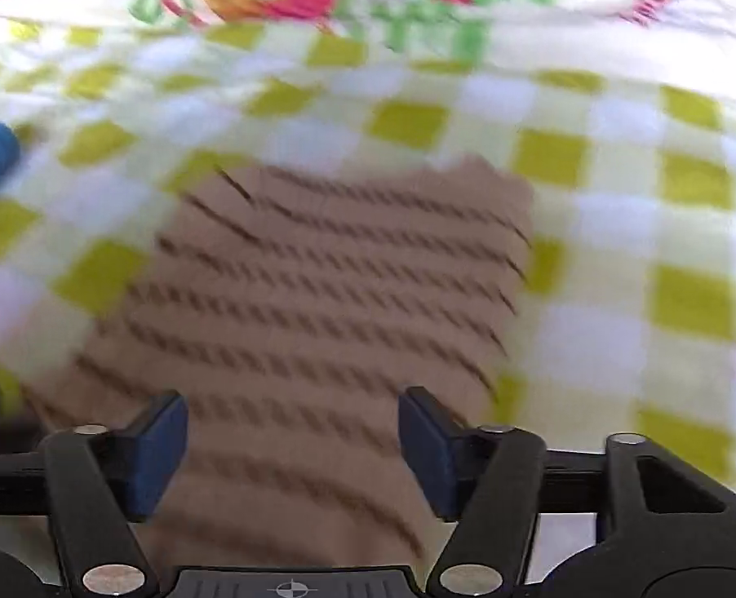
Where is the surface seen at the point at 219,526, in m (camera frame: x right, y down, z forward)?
(-0.052, 0.084, 0.206)

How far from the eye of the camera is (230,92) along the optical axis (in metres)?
0.49

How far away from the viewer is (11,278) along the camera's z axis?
335mm

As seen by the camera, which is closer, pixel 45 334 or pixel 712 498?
pixel 712 498

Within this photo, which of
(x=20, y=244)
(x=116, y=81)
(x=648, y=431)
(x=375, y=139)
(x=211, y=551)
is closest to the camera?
(x=211, y=551)

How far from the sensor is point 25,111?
1.648ft

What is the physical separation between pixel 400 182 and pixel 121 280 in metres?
0.18

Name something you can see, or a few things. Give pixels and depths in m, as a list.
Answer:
- quilt (661, 222): 0.362 m

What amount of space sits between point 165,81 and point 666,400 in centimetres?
48.8

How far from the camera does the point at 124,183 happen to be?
405 millimetres

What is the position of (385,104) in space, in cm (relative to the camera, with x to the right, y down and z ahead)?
(1.6, -15.3, 46.7)

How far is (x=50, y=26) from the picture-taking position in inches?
25.25

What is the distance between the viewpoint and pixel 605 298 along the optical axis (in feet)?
1.06

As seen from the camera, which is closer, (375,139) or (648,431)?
(648,431)

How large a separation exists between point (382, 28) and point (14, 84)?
0.41 meters

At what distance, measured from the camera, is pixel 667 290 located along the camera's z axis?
324 mm

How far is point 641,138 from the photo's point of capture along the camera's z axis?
41.8 centimetres

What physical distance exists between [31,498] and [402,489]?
0.16 m
